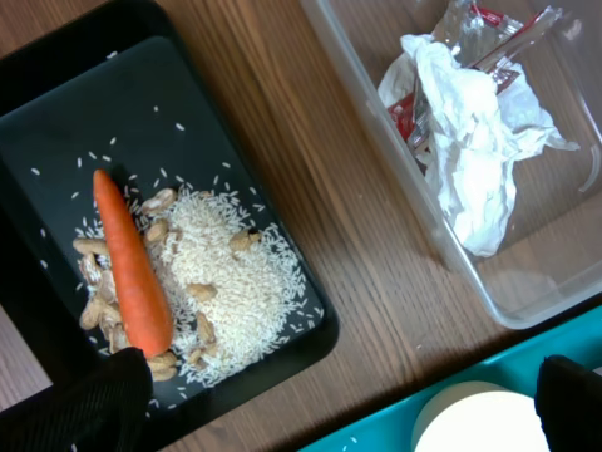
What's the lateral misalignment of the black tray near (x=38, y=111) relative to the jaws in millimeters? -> Left: 220 millimeters
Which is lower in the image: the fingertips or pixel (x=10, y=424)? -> Pixel (x=10, y=424)
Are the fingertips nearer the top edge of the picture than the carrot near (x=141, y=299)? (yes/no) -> No
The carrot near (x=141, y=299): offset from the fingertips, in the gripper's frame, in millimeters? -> Left: 140 millimeters, down: 95 millimeters, forward: 157 millimeters
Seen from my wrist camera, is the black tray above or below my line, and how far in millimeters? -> Up: 20 millimeters
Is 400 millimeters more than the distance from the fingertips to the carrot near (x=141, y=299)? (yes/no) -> Yes
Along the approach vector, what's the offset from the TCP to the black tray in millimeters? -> Approx. 225 millimeters
